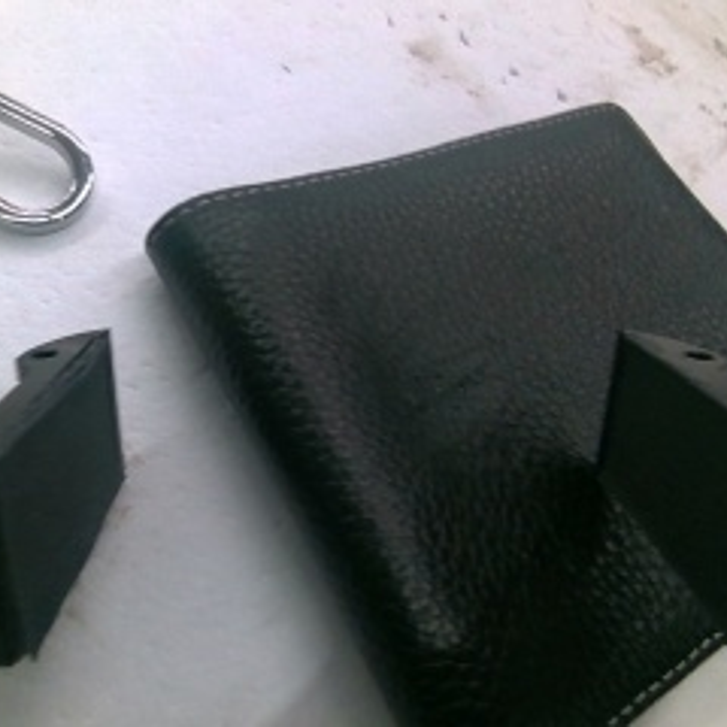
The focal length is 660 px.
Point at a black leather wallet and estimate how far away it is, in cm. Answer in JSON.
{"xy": [413, 289], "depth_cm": 11.5}
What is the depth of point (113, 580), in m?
0.095
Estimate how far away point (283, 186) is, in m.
0.119
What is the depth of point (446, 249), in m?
0.121
